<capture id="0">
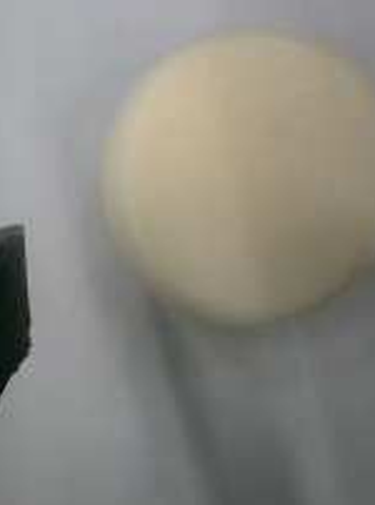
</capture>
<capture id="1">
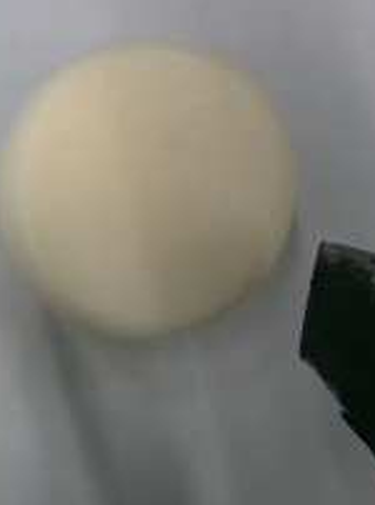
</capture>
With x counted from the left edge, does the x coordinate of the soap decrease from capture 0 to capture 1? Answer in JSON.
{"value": "yes"}

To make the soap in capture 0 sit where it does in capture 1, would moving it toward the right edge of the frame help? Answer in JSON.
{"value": "no"}

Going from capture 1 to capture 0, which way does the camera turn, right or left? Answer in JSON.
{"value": "left"}

